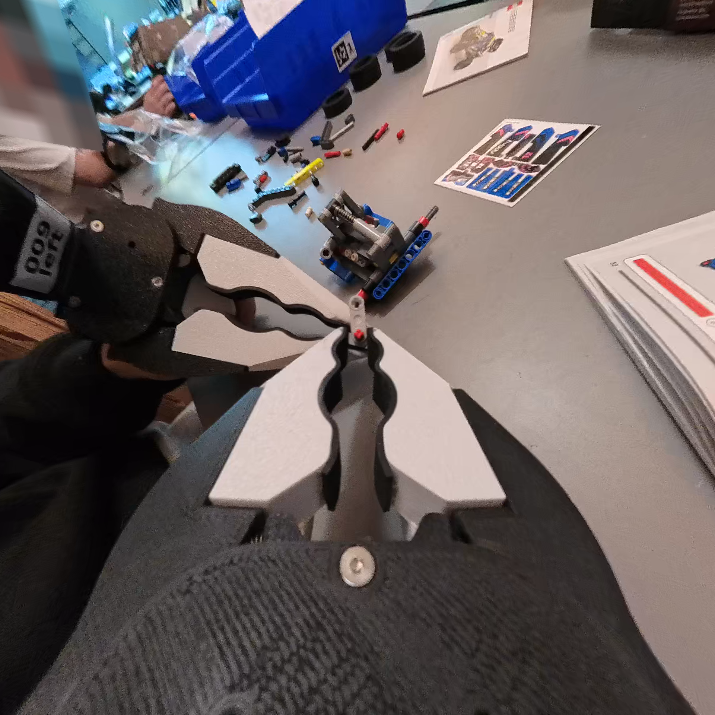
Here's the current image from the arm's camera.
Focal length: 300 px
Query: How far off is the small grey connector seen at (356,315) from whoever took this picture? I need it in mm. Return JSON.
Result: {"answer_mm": 147}
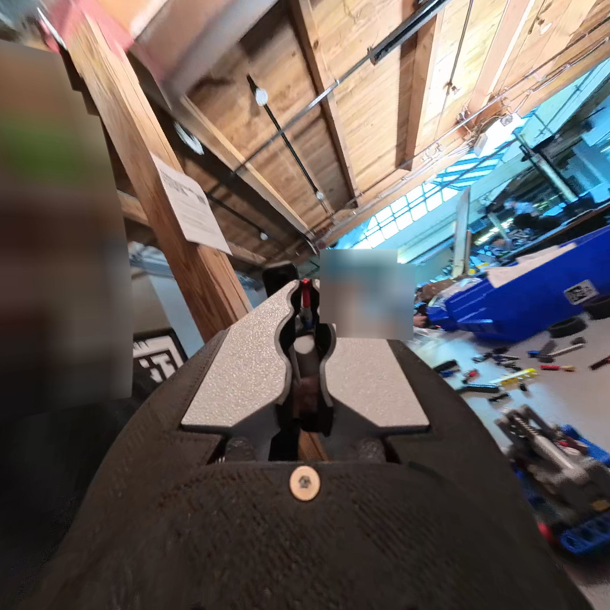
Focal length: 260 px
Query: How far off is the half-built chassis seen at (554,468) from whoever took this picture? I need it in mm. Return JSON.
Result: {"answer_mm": 149}
